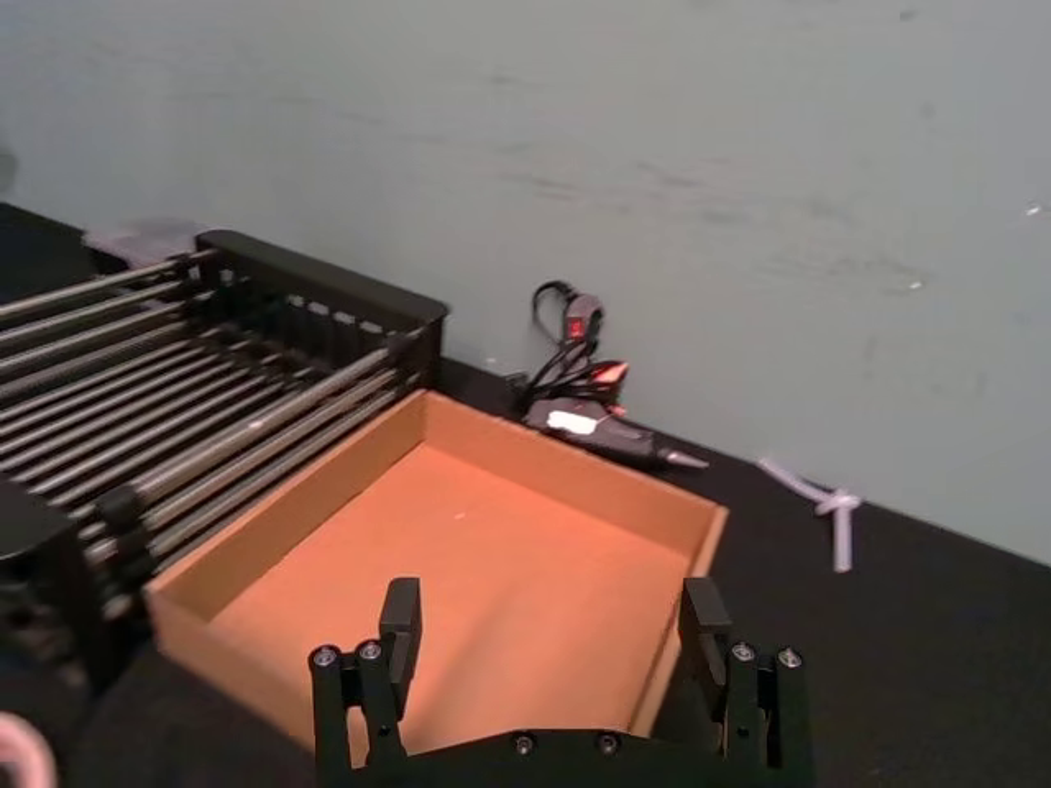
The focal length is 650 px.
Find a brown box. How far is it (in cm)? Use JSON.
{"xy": [549, 554], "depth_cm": 36.0}
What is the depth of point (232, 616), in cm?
29.8
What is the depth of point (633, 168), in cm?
41.1
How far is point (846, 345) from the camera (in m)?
0.40
